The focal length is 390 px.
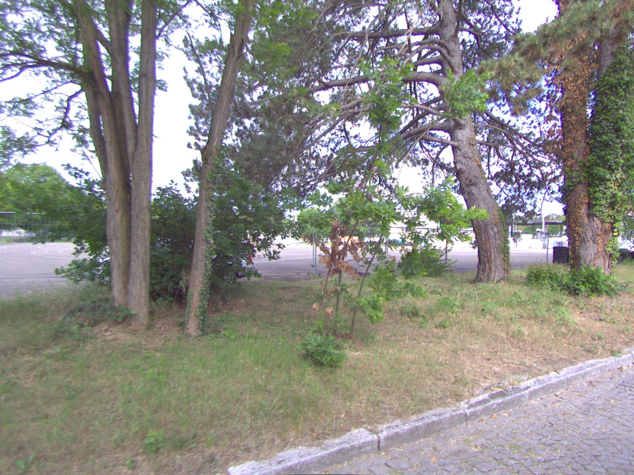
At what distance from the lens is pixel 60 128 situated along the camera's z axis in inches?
267

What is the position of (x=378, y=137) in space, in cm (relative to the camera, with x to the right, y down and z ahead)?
(62, -97, 396)

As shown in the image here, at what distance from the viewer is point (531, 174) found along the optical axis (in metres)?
15.9

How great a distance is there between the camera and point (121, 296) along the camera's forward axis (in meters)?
5.25

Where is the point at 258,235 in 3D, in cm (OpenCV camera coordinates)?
(-112, -3, 745)

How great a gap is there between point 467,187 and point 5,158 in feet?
34.4

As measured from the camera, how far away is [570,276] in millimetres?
8915

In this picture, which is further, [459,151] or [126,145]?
[459,151]

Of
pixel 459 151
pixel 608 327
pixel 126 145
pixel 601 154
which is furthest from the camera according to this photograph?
pixel 459 151

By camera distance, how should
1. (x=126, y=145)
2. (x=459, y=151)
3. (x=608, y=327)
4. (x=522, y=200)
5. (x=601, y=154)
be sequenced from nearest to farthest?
(x=126, y=145), (x=608, y=327), (x=601, y=154), (x=459, y=151), (x=522, y=200)

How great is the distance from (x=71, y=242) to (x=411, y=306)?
20.4ft

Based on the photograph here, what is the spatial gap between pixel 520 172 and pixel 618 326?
11612mm

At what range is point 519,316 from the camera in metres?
6.12

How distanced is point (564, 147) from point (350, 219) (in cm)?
749

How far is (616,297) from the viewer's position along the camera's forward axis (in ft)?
25.9

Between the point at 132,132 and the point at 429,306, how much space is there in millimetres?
5218

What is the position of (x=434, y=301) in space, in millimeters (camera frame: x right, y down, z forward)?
(2085, 1102, 6868)

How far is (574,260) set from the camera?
30.1 feet

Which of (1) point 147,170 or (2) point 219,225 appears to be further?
(2) point 219,225

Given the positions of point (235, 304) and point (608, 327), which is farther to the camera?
point (235, 304)

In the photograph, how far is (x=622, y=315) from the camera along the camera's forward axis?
664 centimetres

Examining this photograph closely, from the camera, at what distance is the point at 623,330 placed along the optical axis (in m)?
5.82

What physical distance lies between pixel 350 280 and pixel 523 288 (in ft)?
13.0
